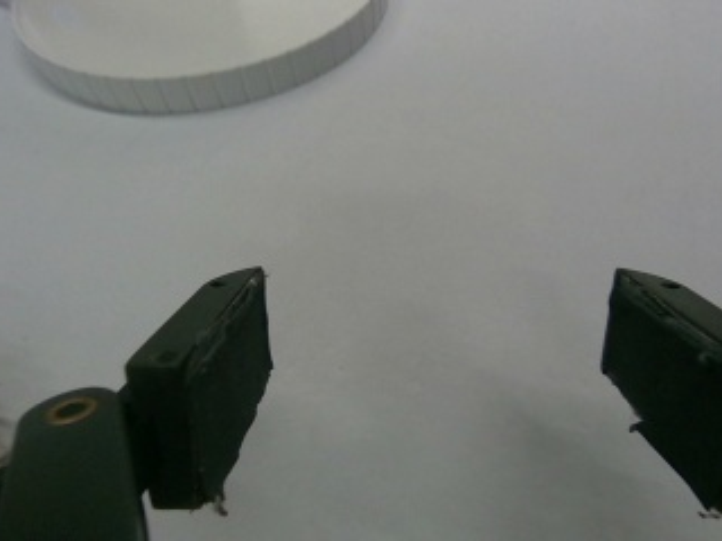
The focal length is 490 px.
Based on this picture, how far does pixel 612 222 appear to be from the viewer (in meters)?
0.153

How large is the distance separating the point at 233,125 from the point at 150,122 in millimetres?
34

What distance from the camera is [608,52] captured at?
0.665 ft

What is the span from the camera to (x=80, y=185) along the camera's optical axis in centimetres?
17.9

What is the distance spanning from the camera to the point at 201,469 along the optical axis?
2.74 inches

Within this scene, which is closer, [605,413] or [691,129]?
[605,413]

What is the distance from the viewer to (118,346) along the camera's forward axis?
14.2 centimetres

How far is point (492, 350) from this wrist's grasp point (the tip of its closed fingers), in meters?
0.032

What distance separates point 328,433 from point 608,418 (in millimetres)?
70

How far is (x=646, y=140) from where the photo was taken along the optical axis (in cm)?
17.2

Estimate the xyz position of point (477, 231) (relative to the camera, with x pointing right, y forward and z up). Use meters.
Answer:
(0.037, 0.154, 0.013)

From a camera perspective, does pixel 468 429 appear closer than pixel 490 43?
Yes

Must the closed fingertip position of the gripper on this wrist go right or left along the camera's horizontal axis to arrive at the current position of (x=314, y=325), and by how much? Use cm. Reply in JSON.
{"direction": "left", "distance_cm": 2.9}

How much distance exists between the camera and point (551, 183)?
0.536ft

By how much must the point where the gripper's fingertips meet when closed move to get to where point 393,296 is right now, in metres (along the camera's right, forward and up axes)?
(-0.007, 0.032, -0.001)

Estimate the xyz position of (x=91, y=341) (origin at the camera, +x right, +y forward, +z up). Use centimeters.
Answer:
(-7.6, 14.3, -2.0)

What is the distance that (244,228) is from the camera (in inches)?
6.40

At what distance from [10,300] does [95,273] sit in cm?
2.5

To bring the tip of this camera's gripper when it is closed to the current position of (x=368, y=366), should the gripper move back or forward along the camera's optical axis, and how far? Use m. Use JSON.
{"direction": "forward", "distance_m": 0.020}

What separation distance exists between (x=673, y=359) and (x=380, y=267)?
9.0cm

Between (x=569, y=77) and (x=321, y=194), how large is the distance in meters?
0.115

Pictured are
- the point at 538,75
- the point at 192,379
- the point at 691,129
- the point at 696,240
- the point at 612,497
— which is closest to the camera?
the point at 192,379

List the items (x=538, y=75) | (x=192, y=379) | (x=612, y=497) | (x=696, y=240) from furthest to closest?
(x=538, y=75) > (x=696, y=240) > (x=612, y=497) > (x=192, y=379)

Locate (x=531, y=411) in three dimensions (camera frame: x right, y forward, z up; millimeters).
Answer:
(43, 121, -36)

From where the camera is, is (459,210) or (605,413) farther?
(459,210)

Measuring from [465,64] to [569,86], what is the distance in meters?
0.044

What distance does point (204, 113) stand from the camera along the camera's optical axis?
0.647ft
